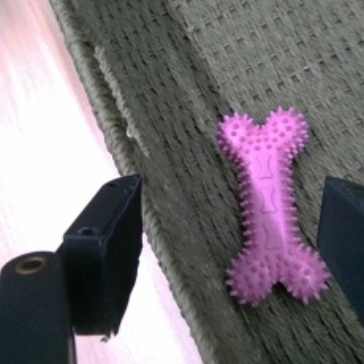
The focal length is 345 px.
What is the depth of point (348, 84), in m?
0.23
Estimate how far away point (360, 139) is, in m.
0.23
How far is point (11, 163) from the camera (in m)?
0.28
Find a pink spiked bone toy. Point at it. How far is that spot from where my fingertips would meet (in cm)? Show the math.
Where the fingertips would meet: at (224, 194), depth ~ 11.2 cm
Pink spiked bone toy: at (269, 205), depth ~ 19.9 cm
Ahead = object depth - fingertip depth = 19.9 - 11.2 = 8.7 cm
Right of the fingertips ~ 3.3 cm
Down from the fingertips ~ 1.1 cm
Total distance = sqrt(ahead**2 + right**2 + down**2) = sqrt(8.7**2 + 3.3**2 + 1.1**2) = 9.4 cm
